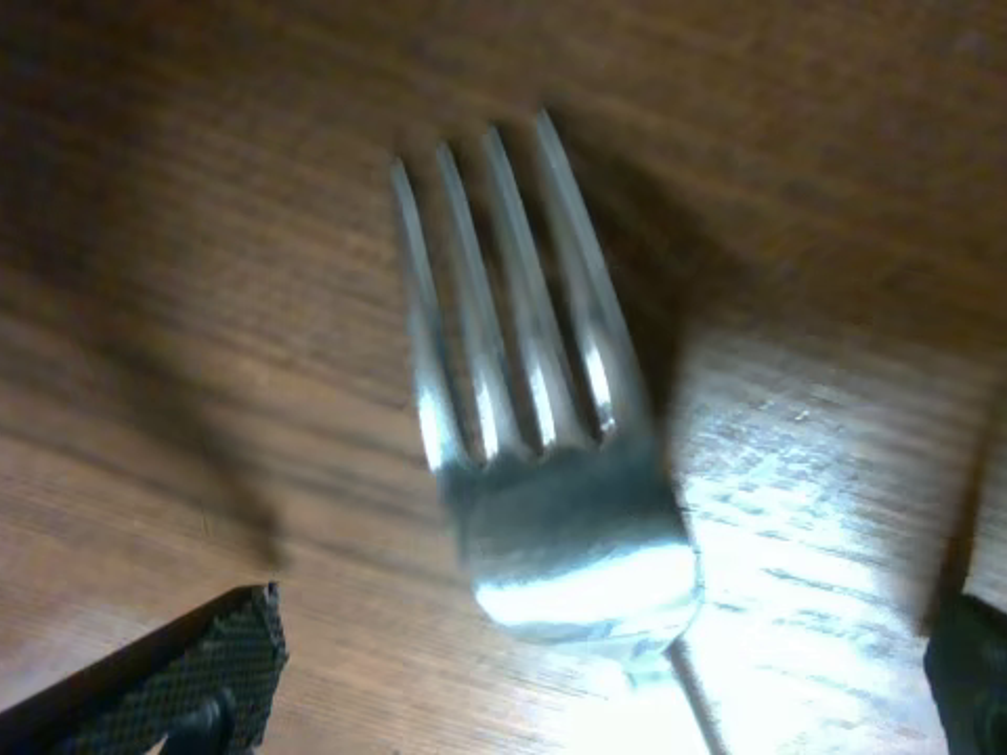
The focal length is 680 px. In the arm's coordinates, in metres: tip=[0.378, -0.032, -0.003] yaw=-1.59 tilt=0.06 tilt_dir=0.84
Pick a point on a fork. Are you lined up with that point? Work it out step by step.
Fork: pixel (569, 525)
Where the gripper would land: (599, 591)
Offset right in the picture ≈ -0.003 m
Offset up in the picture ≈ 0.018 m
Picture right, in the arm's axes = (cos(yaw), sin(yaw)) = (cos(-1.59), sin(-1.59)) = (-0.019, -1.000)
Picture up, in the arm's axes = (-sin(yaw), cos(yaw)) = (1.000, -0.019)
Move = offset right × picture right + offset up × picture up = -0.003 × (-0.019, -1.000) + 0.018 × (1.000, -0.019) = (0.018, 0.003) m
Goal = tip + move = (0.378, -0.032) + (0.018, 0.003) = (0.396, -0.029) m
Length of the move = √(0.018² + 0.003²) = 0.018 m
Lined up (within 0.02 m)? 0.018 < 0.02, so yes
